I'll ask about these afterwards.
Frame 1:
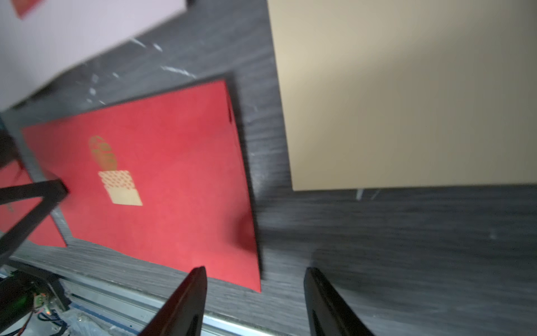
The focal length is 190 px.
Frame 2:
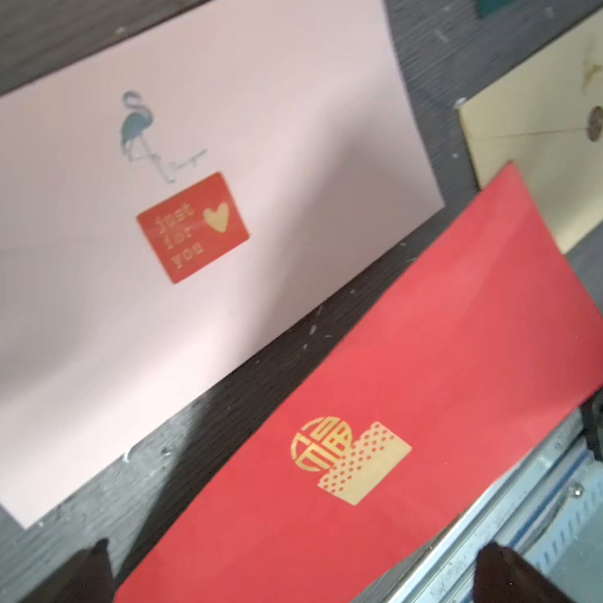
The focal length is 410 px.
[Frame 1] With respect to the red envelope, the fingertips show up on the right side of the frame.
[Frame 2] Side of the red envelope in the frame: right.
